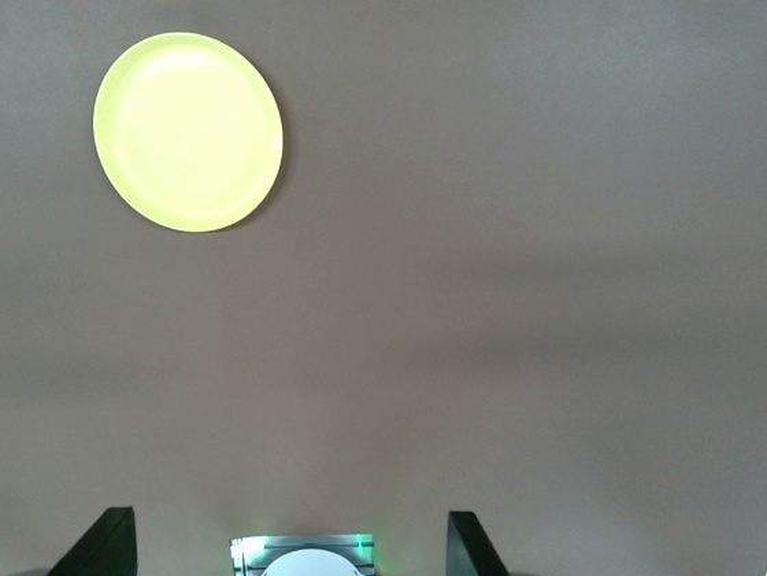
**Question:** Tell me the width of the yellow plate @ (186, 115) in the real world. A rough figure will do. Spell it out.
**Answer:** nineteen centimetres

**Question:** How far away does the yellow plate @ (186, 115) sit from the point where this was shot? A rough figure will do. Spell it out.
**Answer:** fifty-three centimetres

